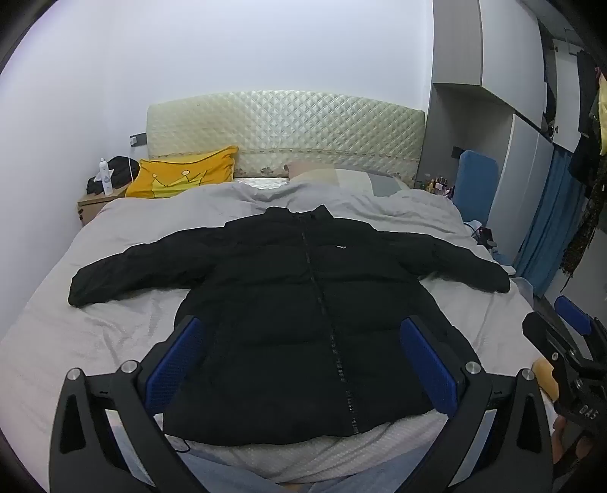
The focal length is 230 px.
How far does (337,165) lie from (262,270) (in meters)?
0.886

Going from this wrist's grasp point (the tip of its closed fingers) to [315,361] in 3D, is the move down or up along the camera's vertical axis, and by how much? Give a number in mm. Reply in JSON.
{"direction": "down", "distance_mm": 130}

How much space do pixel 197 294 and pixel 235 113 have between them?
104.9 cm

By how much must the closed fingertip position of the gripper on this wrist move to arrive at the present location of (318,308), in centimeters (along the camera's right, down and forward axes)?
(3.4, 7.5, 28.7)

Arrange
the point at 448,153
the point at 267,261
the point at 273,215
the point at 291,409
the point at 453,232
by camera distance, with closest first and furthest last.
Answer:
the point at 291,409, the point at 267,261, the point at 273,215, the point at 453,232, the point at 448,153

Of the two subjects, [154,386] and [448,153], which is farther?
[448,153]

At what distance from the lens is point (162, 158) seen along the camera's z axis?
1.123 meters

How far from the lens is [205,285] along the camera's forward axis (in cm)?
46.1

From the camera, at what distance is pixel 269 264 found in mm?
531

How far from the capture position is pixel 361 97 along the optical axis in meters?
1.067

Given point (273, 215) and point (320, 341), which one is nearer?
point (320, 341)

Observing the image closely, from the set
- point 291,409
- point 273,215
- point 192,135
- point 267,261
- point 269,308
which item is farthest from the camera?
point 192,135

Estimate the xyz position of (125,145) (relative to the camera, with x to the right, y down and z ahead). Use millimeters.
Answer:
(-1178, -693, 1119)

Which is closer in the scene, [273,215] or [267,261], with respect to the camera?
[267,261]

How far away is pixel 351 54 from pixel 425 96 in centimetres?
53.2

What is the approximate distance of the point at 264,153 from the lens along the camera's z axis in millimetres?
1204

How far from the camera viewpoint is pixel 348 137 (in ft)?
3.872

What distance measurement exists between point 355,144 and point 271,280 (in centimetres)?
104.0

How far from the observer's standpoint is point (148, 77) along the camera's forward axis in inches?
35.17

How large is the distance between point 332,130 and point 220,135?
24.38 inches

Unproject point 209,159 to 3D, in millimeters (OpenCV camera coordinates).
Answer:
(-473, -467, 1084)

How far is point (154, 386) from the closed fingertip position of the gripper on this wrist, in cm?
8.8

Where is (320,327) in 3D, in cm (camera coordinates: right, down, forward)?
(3.4, 13.1, 37.5)

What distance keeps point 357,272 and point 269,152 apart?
3.108 ft

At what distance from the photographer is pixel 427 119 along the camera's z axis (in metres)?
1.129

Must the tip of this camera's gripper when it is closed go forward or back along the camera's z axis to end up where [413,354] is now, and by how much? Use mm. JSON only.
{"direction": "back", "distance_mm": 41}

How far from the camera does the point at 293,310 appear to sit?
41.0 cm
